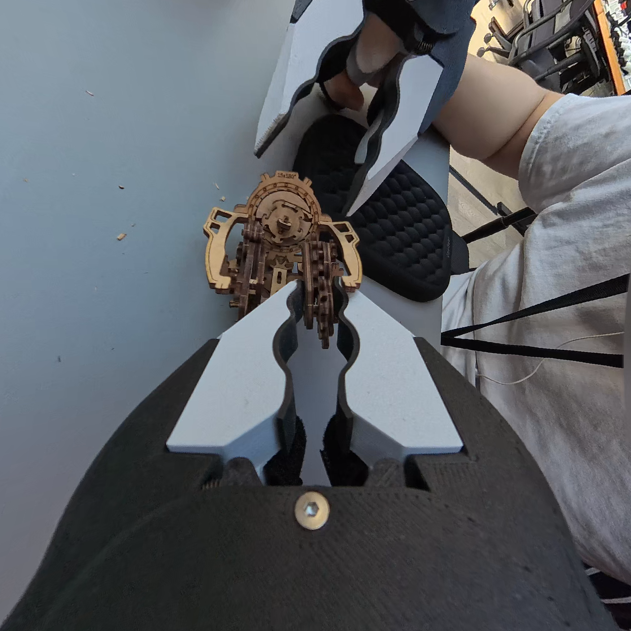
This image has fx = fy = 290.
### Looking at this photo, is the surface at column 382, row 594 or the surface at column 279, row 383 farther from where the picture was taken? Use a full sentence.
Comparing the surface at column 382, row 594 with the surface at column 279, row 383, the object at greater depth is the surface at column 279, row 383.

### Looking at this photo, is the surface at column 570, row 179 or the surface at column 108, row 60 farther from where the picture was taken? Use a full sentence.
Comparing the surface at column 570, row 179 with the surface at column 108, row 60, the object at greater depth is the surface at column 570, row 179.

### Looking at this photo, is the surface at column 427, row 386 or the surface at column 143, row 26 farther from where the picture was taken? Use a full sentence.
Comparing the surface at column 427, row 386 with the surface at column 143, row 26, the object at greater depth is the surface at column 143, row 26.

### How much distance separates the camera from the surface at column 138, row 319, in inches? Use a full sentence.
From the look of it, the surface at column 138, row 319 is 5.9 in from the camera.

